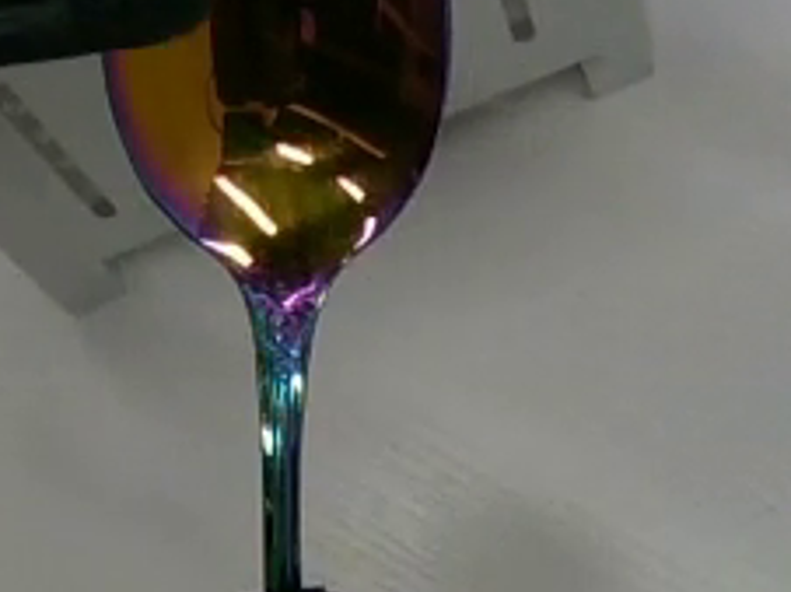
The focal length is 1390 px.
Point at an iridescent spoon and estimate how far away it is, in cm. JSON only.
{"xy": [278, 127], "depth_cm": 12.5}
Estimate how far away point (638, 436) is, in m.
0.35
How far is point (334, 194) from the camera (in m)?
0.13
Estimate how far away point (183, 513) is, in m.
0.39
